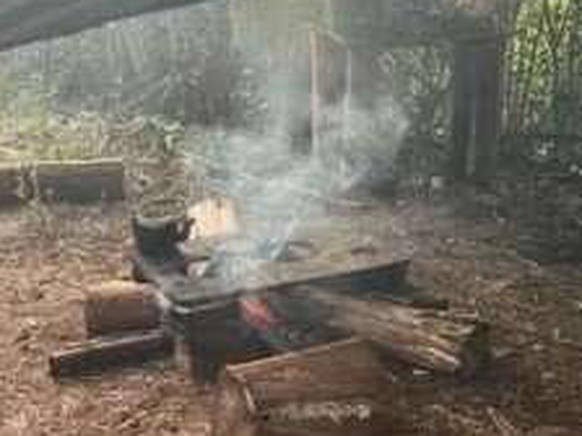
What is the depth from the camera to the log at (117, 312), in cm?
470.7
